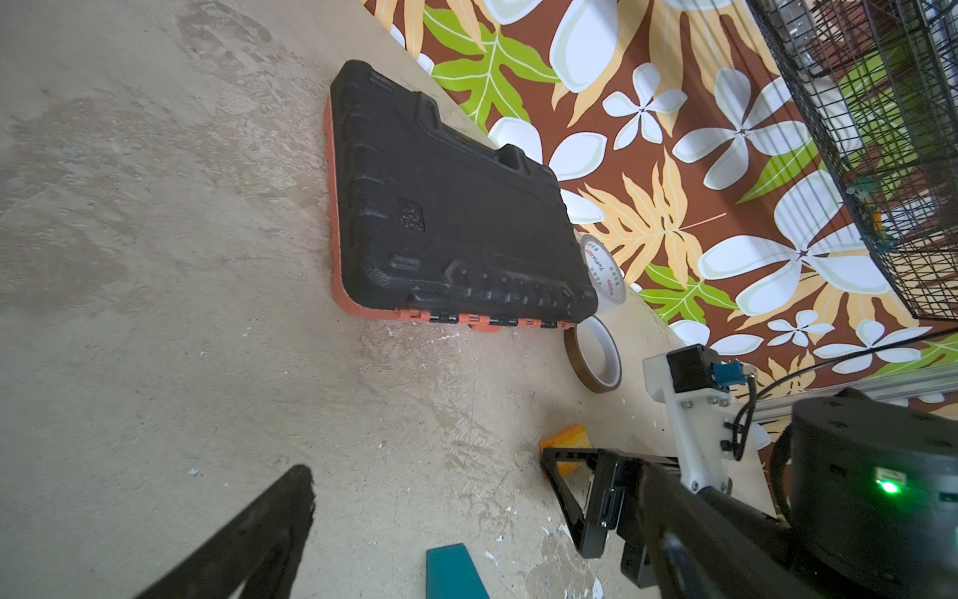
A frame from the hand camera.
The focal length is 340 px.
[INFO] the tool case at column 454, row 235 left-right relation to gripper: left
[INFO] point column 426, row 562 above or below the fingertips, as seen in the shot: below
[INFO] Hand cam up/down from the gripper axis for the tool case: up
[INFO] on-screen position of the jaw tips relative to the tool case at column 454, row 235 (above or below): below
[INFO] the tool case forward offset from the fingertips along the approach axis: 18.2 cm
